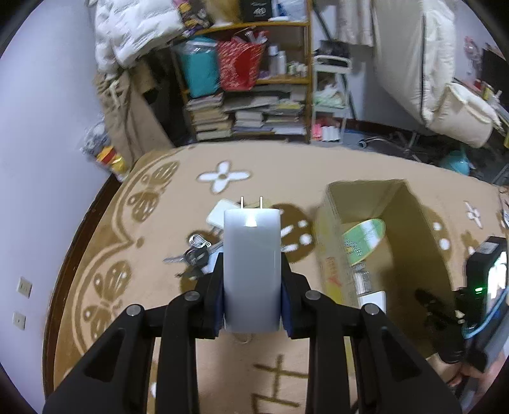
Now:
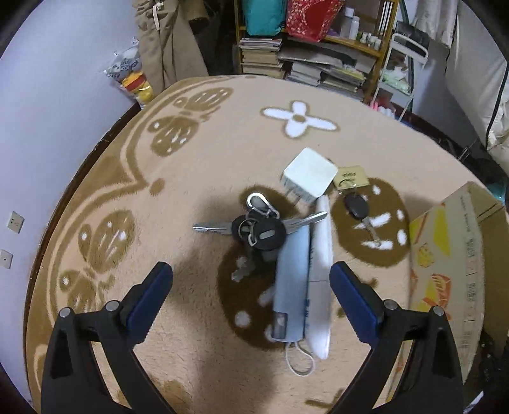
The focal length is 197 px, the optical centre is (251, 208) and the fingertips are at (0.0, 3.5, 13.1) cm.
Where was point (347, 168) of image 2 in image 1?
[253, 203]
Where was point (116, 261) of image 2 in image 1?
[122, 290]
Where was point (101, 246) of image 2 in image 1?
[110, 285]
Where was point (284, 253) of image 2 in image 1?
[210, 266]
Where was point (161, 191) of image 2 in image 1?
[143, 245]
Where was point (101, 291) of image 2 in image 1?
[114, 312]
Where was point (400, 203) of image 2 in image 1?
[303, 215]
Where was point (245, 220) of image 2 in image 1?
[189, 251]
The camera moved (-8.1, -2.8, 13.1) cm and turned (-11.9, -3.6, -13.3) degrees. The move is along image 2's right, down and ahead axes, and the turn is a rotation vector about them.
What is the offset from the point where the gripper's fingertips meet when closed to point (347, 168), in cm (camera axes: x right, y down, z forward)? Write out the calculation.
In image 1: (253, 203)
Lens distortion: too large to triangulate
Estimated depth ≈ 22.4 cm
Right of the camera ≈ 12.1 cm
Down from the camera ≈ -5.0 cm
Offset = (right, down, depth) - fingertips = (12.1, -5.0, 22.4) - (0.0, 3.5, 13.1) = (12.1, -8.5, 9.3) cm
Would the fingertips close on that exact spot? no
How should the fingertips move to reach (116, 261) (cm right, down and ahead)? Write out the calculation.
In image 1: (122, 290)
Lens distortion: too large to triangulate
Estimated depth ≈ 18.3 cm
Right of the camera ≈ -15.6 cm
Down from the camera ≈ 6.1 cm
Offset = (right, down, depth) - fingertips = (-15.6, 6.1, 18.3) - (0.0, 3.5, 13.1) = (-15.6, 2.6, 5.2) cm
Would the fingertips close on that exact spot? no
